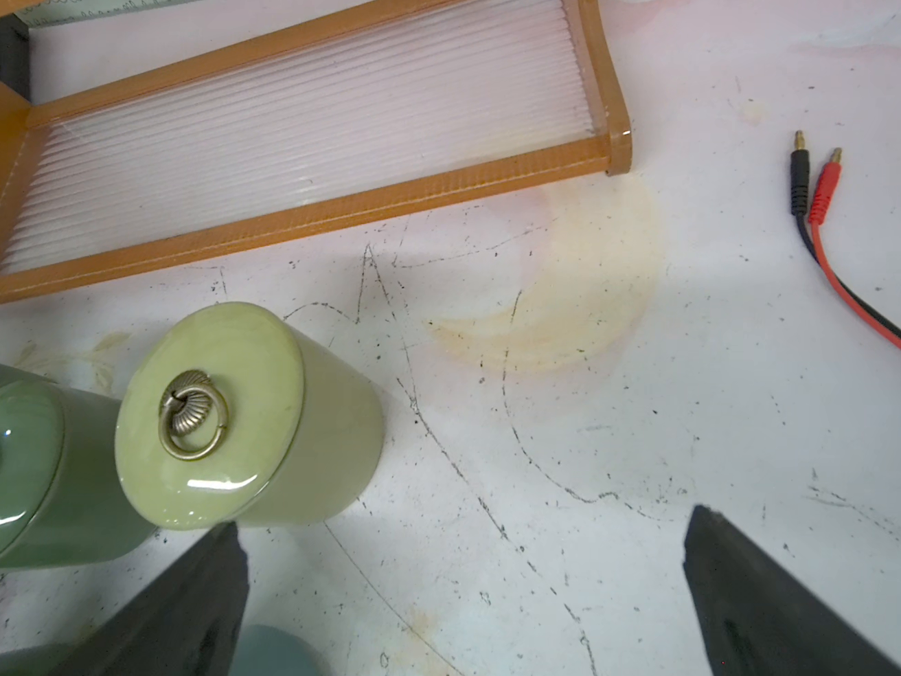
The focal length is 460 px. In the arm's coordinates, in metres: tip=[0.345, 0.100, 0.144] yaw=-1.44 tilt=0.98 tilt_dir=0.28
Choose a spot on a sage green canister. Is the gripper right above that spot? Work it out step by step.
Sage green canister: at (17, 500)
Where the gripper would land: (527, 550)
Gap right in the picture ≈ -0.198 m
Gap up in the picture ≈ 0.014 m
Picture right, in the arm's axes = (cos(yaw), sin(yaw)) = (cos(-1.44), sin(-1.44)) = (0.130, -0.991)
Picture up, in the arm's axes = (-sin(yaw), cos(yaw)) = (0.991, 0.130)
Move = gap right × picture right + gap up × picture up = -0.198 × (0.130, -0.991) + 0.014 × (0.991, 0.130) = (-0.012, 0.198) m
New position = tip + move = (0.345, 0.100) + (-0.012, 0.198) = (0.333, 0.298) m
Length of the move = √((-0.012)² + 0.198²) = 0.198 m
Lined up (within 0.02 m)? 0.198 ≥ 0.02, so no
